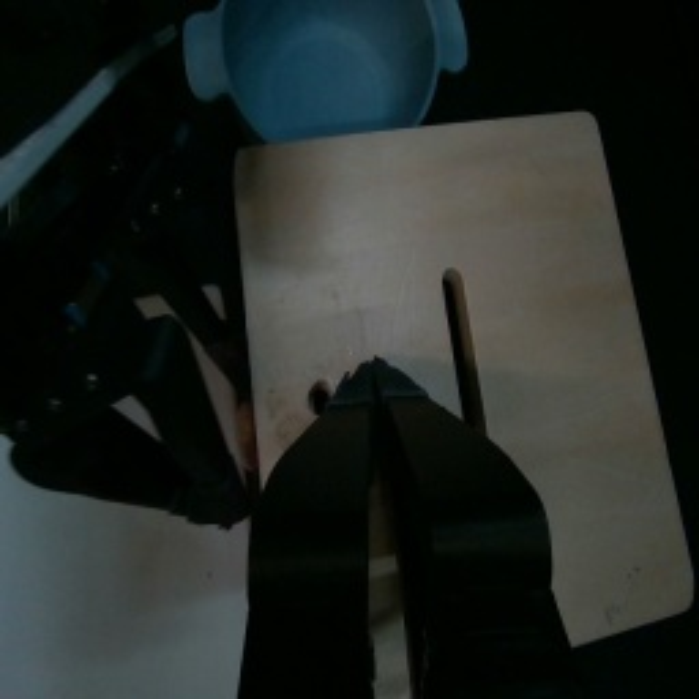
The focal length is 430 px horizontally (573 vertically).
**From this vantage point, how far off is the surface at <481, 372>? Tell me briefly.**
15.2 centimetres from the camera.

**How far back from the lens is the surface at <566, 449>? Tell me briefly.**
It's roughly 15.3 centimetres from the lens.

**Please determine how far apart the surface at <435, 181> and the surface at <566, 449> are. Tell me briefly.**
8.7 centimetres or so.

